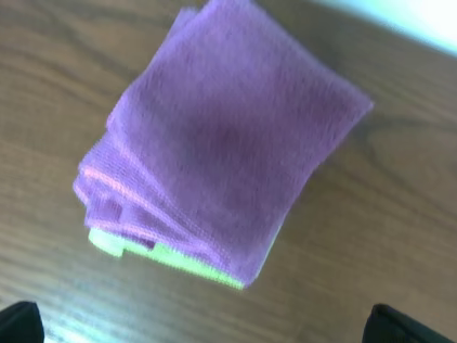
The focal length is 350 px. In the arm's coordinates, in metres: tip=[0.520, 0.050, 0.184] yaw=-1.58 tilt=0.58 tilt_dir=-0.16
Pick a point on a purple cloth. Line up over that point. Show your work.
Purple cloth: at (236, 112)
Where the gripper would land: (174, 267)
Offset right in the image ~ 0.037 m
Offset up in the image ~ 0.102 m
Image right, in the arm's axes = (cos(yaw), sin(yaw)) = (cos(-1.58), sin(-1.58)) = (-0.009, -1.000)
Image up, in the arm's axes = (-sin(yaw), cos(yaw)) = (1.000, -0.009)
Move = offset right * image right + offset up * image up = 0.037 * (-0.009, -1.000) + 0.102 * (1.000, -0.009) = (0.102, -0.038) m
New position = tip + move = (0.520, 0.050) + (0.102, -0.038) = (0.622, 0.012) m
Distance to move = sqrt(0.102**2 + (-0.038)**2) = 0.109 m
Lined up already (within 0.02 m)? 0.109 >= 0.02, so no
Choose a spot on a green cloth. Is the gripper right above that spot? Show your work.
Green cloth: at (165, 255)
Where the gripper would land: (174, 267)
Offset right in the image ~ -0.007 m
Offset up in the image ~ 0.009 m
Image right, in the arm's axes = (cos(yaw), sin(yaw)) = (cos(-1.58), sin(-1.58)) = (-0.009, -1.000)
Image up, in the arm's axes = (-sin(yaw), cos(yaw)) = (1.000, -0.009)
Move = offset right * image right + offset up * image up = -0.007 * (-0.009, -1.000) + 0.009 * (1.000, -0.009) = (0.009, 0.007) m
New position = tip + move = (0.520, 0.050) + (0.009, 0.007) = (0.529, 0.057) m
Distance to move = sqrt(0.009**2 + 0.007**2) = 0.011 m
Lined up (within 0.02 m)? 0.011 < 0.02, so yes
